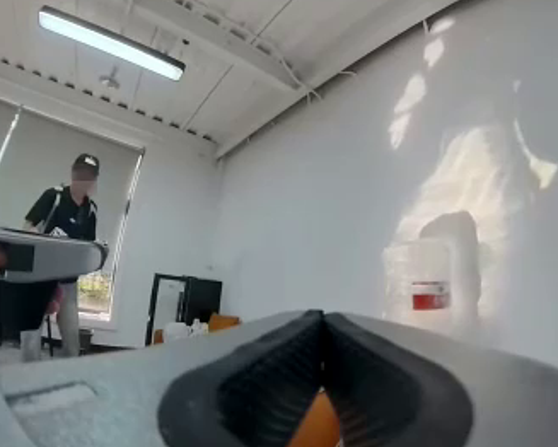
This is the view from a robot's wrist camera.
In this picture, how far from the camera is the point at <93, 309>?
I'd say 2950 millimetres.

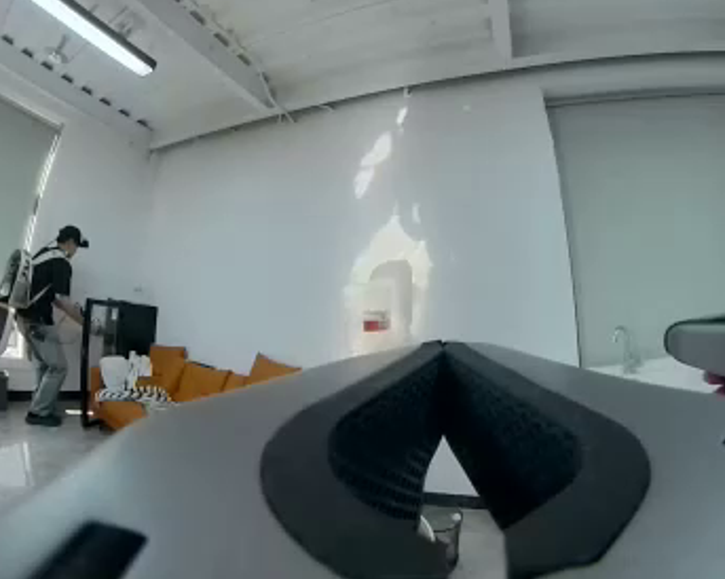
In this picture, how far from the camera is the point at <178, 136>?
I'd say 3140 millimetres.

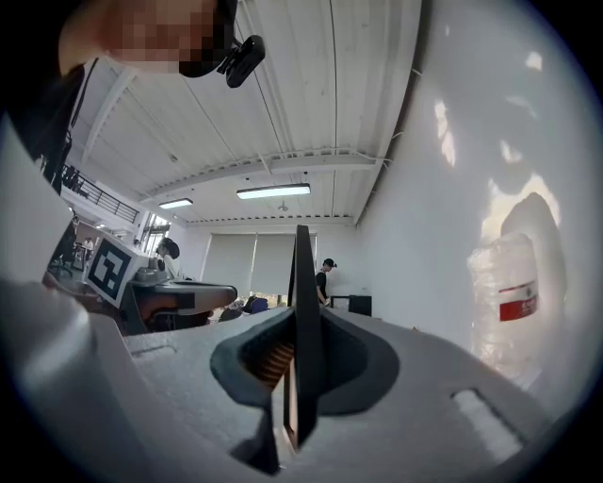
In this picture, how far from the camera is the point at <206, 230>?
I'd say 4461 millimetres.

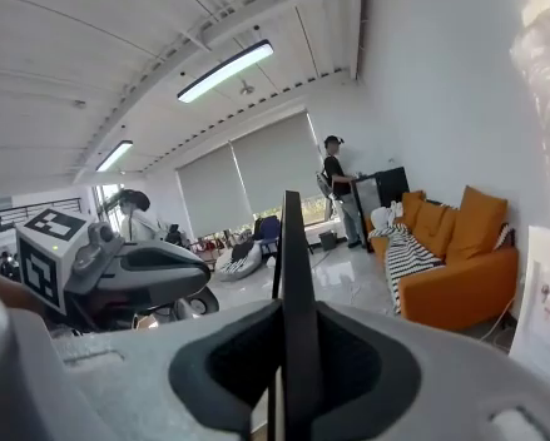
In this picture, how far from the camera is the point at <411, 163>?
I'd say 1877 millimetres.

